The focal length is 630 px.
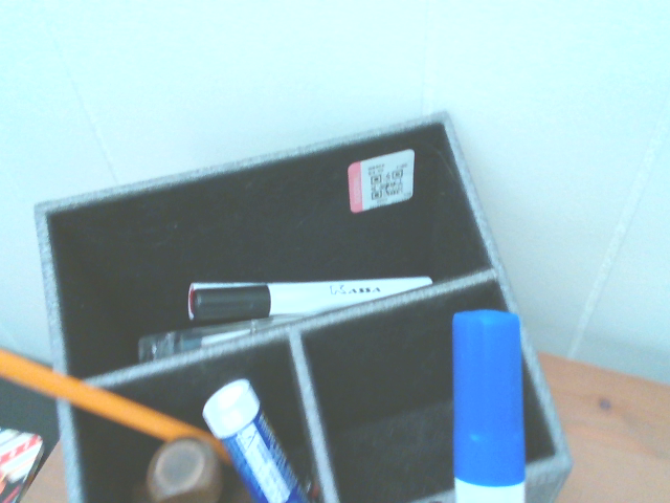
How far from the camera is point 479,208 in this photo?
0.280m

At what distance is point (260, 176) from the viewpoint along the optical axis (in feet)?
0.962

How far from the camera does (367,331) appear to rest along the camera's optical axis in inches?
10.70

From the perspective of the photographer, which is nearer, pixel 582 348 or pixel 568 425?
pixel 568 425

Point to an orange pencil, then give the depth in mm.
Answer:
[95, 402], 246 mm

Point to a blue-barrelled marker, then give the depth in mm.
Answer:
(253, 441), 279 mm

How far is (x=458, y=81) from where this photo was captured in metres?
0.297

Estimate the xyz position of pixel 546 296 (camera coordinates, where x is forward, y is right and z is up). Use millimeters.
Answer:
(377, 125, -29)

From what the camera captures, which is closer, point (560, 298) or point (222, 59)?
point (222, 59)

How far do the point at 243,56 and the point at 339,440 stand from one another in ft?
0.658

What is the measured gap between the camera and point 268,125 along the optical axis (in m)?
0.345

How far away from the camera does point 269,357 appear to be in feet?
0.864

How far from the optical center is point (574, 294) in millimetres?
370

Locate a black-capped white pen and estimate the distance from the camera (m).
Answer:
[305,299], 0.323 m

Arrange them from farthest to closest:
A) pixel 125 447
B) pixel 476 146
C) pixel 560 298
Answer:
pixel 560 298 → pixel 476 146 → pixel 125 447

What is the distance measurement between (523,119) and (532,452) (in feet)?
0.493

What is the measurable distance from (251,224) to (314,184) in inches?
1.46

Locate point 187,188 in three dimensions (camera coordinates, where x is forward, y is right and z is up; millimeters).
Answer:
(285, -66, 26)

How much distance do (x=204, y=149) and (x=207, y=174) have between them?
0.091m

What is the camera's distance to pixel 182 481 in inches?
10.14
